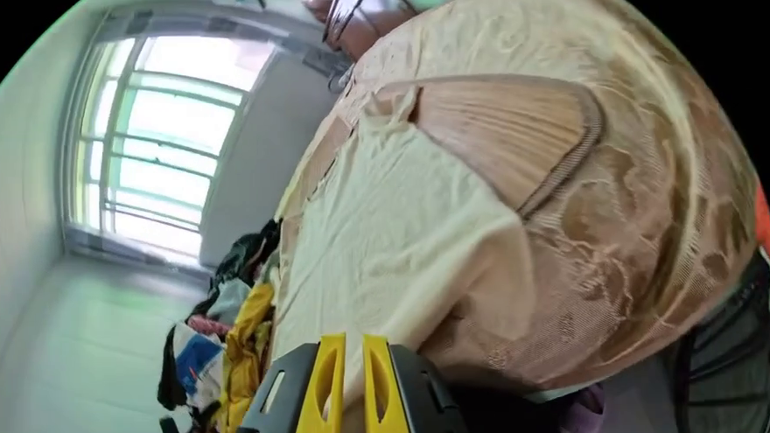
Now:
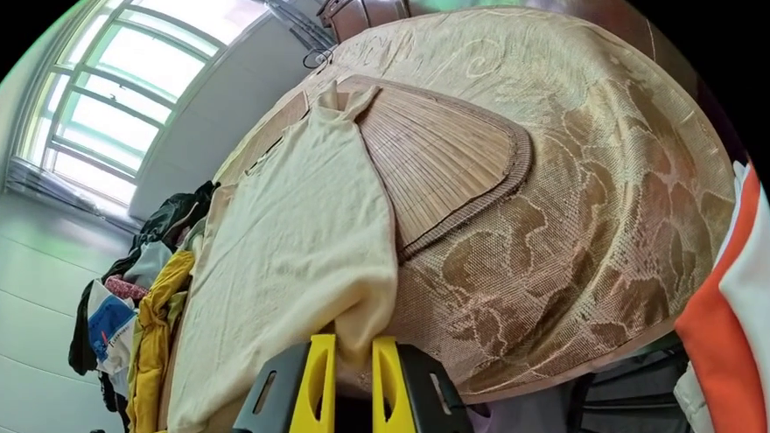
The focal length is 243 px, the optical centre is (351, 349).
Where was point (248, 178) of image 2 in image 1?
[312, 204]
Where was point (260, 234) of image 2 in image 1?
[342, 247]
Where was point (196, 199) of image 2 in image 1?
[263, 236]
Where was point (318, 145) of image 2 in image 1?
[377, 153]
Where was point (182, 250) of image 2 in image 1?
[260, 284]
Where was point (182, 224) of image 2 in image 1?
[255, 261]
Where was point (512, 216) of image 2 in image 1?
[606, 163]
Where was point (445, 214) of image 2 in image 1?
[545, 174]
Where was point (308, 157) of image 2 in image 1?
[371, 166]
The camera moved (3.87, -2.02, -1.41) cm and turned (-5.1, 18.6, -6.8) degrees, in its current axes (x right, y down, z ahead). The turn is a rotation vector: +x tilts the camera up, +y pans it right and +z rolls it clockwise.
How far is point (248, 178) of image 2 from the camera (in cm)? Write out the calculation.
Match in image 1: (312, 204)
Lens distortion: too large to triangulate
Estimated depth ~ 58.1 cm
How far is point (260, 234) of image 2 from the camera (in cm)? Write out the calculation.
Match in image 1: (342, 247)
Lens distortion: too large to triangulate
Estimated depth ~ 36.5 cm
